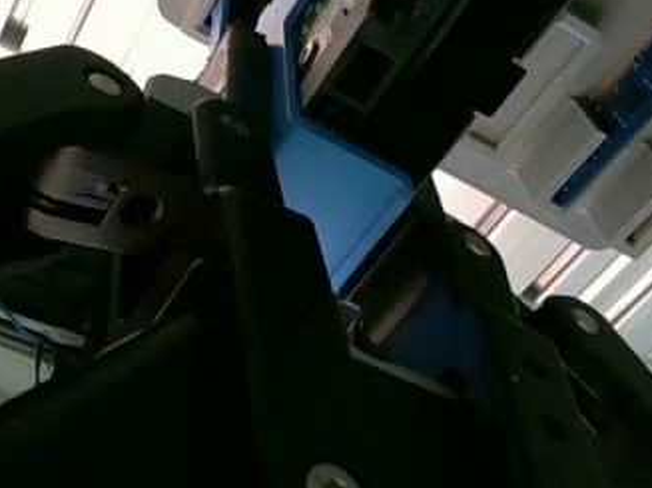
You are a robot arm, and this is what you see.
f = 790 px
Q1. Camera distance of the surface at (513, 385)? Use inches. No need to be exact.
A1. 4

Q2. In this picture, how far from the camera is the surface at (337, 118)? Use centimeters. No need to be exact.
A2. 12

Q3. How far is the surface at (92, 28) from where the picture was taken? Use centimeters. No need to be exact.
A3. 27

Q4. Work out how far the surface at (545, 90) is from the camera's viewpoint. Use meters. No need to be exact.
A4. 0.28

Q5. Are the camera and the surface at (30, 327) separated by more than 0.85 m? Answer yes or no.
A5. yes

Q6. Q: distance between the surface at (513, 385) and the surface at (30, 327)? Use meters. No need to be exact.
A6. 1.10

